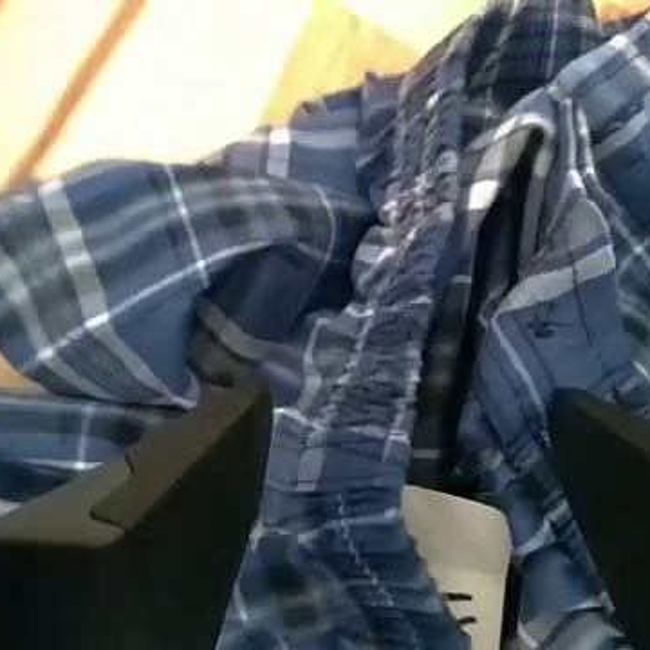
In standard image coordinates, is the x value of the plaid shirt at x=569, y=210 greater than half the image width? -> yes
If only the left half of the picture were kept, would the part of the plaid shirt at x=569, y=210 be cropped out? -> yes
